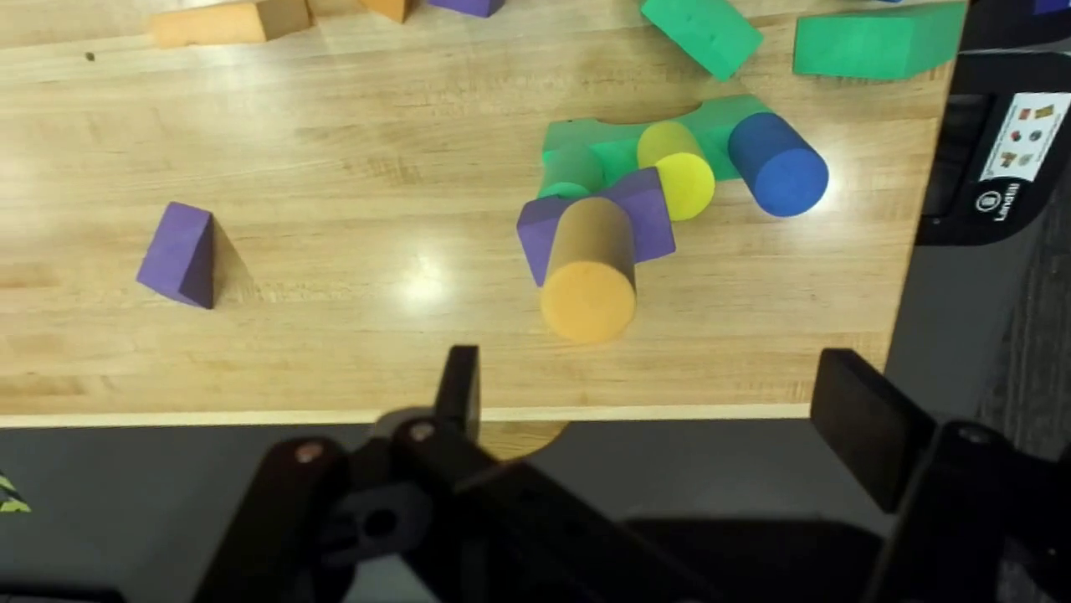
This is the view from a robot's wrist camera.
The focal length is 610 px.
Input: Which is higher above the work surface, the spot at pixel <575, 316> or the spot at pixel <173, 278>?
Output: spot at pixel <575, 316>
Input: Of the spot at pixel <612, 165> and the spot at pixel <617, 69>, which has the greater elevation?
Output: spot at pixel <612, 165>
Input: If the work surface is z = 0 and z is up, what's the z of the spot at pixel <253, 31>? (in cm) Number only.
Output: 7.5
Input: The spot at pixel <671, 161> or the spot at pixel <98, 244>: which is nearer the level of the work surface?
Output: spot at pixel <98, 244>
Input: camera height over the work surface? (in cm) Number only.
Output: 47.1
